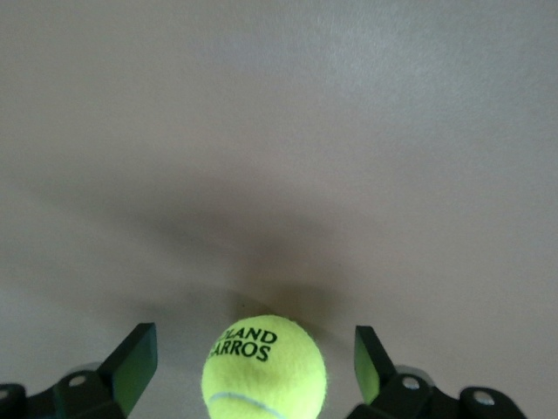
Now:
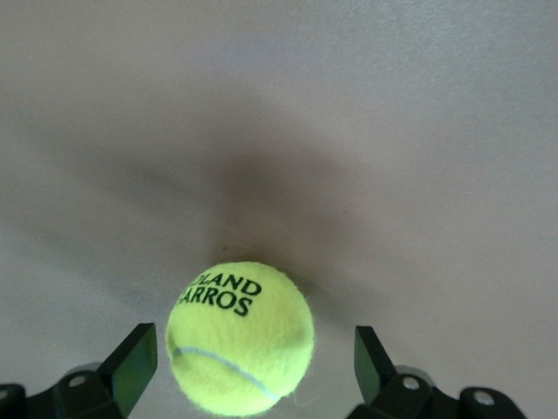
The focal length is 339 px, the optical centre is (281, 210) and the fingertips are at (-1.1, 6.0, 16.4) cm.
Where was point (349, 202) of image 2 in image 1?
[343, 255]
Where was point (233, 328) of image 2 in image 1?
[257, 372]
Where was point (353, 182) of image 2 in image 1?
[345, 238]
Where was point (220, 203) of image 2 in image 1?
[236, 268]
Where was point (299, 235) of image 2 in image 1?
[304, 287]
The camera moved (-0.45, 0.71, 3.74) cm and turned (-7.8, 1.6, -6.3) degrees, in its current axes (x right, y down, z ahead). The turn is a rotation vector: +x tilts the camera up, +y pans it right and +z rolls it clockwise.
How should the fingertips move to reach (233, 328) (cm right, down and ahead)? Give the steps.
In image 1: (257, 372)
Lens distortion: small, but the point shifts too little to triangulate reliably
Depth ~ 12.8 cm
Right of the camera = (x - centre x) * depth / focal length = (233 - 281) * 12.8 / 339 = -1.8 cm
Down from the camera = (y - centre y) * depth / focal length = (328 - 210) * 12.8 / 339 = 4.5 cm
From the fingertips = (right, down, depth) - fingertips = (-1.8, 4.5, 12.8) - (-1.1, 6.0, 16.4) = (-0.7, -1.5, -3.6) cm
Is that point where the fingertips would close? no
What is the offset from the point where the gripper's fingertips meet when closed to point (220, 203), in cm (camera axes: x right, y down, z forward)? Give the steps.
In image 1: (236, 268)
Lens distortion: small
Without the rotation = (236, 268) rotated by (7.8, -1.6, 6.3) degrees = (223, 216)
Shift in y = 216 - 203 = 13 px
Pixels from centre = 216 - 210 = 6 px
Depth = (focal length * move down - pixels from centre * move ahead) / shift = (339 * 0.71 - 6 * 3.74) / 13 = (240.69 - 22.44) / 13 = 218.25 / 13 = 16.8 cm
Right of the camera = (x - centre x) * depth / focal length = (220 - 281) * 16.8 / 339 = -3.0 cm
Down from the camera = (y - centre y) * depth / focal length = (203 - 210) * 16.8 / 339 = -0.3 cm
From the fingertips = (right, down, depth) - fingertips = (-3.0, -0.3, 16.8) - (-1.1, 6.0, 16.4) = (-1.9, -6.3, 0.4) cm
Is that point where the fingertips would close? no
